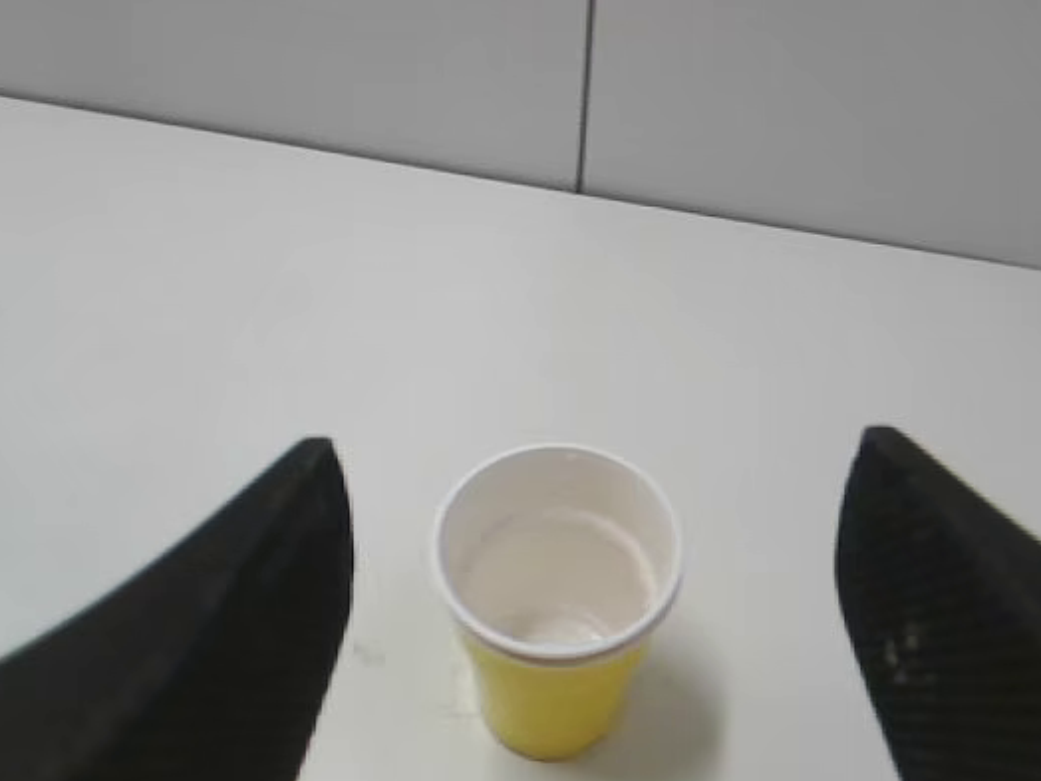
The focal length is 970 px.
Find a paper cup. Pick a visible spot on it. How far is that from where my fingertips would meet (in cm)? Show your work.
Where the fingertips would meet: at (602, 518), depth ≈ 12.1 cm
Paper cup: at (557, 543), depth ≈ 32.0 cm
Forward = object depth − fingertip depth = 32.0 − 12.1 = 19.9 cm
Right of the fingertips ≈ -1.7 cm
Down from the fingertips ≈ 5.0 cm
Distance = √(forward² + right² + down²) = √(19.9² + (-1.7)² + 5.0²) = 20.6 cm
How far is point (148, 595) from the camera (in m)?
0.082
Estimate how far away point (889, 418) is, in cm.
43.1
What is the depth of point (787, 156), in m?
0.517
